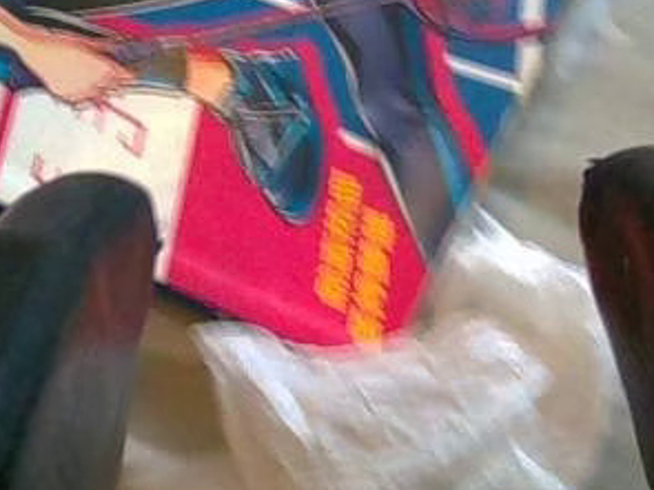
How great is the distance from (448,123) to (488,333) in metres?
0.048

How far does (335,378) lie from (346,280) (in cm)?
2.1

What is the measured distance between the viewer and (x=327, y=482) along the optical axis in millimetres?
167

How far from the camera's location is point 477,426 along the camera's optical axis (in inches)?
6.42

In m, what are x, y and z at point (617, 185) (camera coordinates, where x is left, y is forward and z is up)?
(-0.031, 0.093, 0.006)

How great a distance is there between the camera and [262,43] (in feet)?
0.657

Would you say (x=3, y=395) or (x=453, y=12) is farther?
(x=453, y=12)

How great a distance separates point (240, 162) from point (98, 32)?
4.7 centimetres

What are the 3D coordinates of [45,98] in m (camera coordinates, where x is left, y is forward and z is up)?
(0.062, 0.200, 0.033)

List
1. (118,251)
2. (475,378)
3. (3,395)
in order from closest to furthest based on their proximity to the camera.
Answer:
(3,395) → (118,251) → (475,378)

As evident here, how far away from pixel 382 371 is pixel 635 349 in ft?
0.278

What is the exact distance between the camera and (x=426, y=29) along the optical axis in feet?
0.651

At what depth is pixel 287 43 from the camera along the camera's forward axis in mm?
200

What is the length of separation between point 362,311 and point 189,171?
0.159 ft

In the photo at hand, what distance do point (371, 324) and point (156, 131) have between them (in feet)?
0.209

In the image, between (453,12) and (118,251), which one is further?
(453,12)

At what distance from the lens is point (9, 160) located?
196mm

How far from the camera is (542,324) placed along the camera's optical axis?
0.549ft

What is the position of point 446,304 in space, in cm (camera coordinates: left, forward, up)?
(-2.5, 18.0, -1.2)

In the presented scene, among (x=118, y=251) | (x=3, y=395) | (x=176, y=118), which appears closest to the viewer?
(x=3, y=395)

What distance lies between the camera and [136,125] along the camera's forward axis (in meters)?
0.196

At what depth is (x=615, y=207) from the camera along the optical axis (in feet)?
0.309

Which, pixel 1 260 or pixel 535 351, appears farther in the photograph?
pixel 535 351
